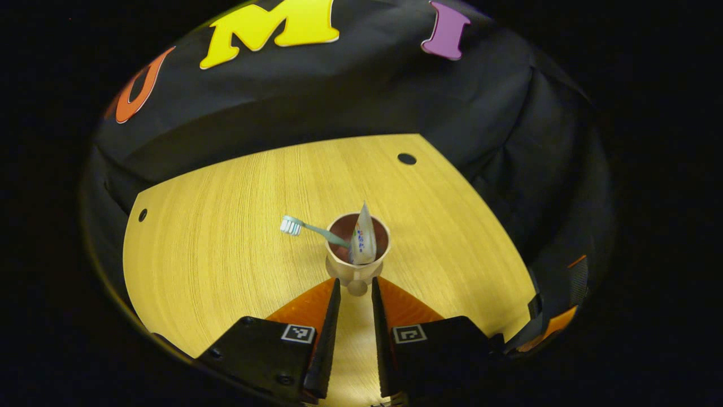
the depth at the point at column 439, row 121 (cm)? 45.5 cm, roughly.
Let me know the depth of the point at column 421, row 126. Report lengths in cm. 47.0 cm or so.
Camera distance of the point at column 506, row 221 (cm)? The point at column 506, row 221 sits about 60.5 cm away.
